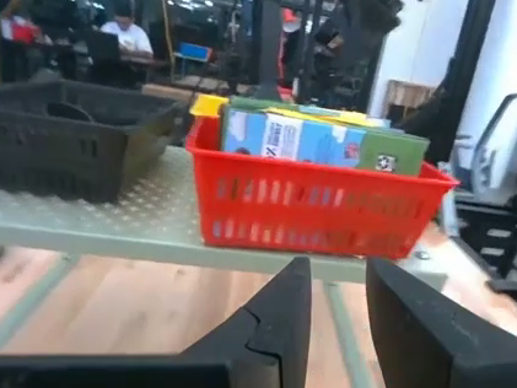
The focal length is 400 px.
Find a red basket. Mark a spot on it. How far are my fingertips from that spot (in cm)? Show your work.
Where the fingertips would meet: pixel (342, 272), depth ≈ 11.0 cm
Red basket: pixel (285, 205), depth ≈ 22.2 cm
Forward = object depth − fingertip depth = 22.2 − 11.0 = 11.2 cm
Right of the fingertips ≈ -2.1 cm
Down from the fingertips ≈ -1.8 cm
Distance = √(forward² + right² + down²) = √(11.2² + (-2.1)² + (-1.8)²) = 11.5 cm
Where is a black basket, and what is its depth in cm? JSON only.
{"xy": [31, 151], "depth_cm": 23.6}
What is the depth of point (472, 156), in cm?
261.8
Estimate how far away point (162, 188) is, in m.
0.298
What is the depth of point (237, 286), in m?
0.437
